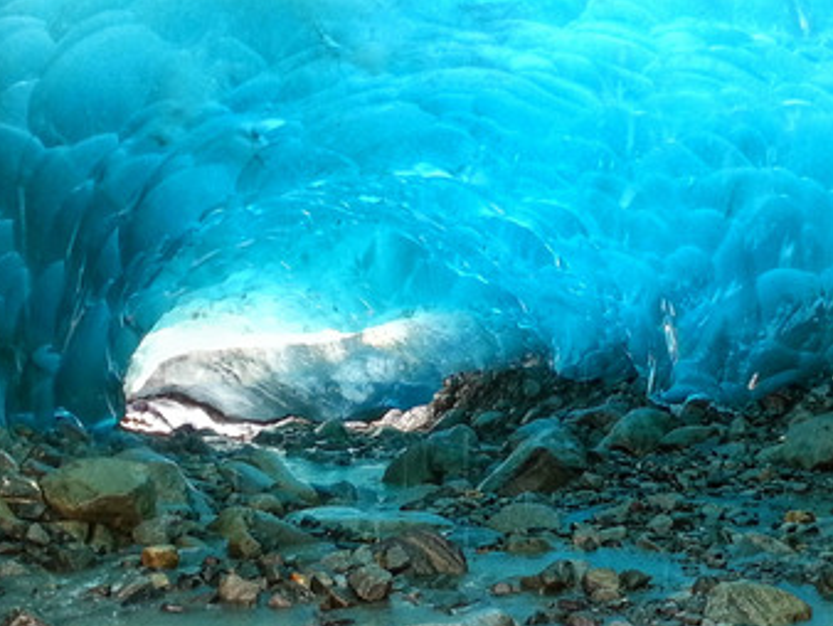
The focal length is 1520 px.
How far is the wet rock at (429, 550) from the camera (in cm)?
661.7
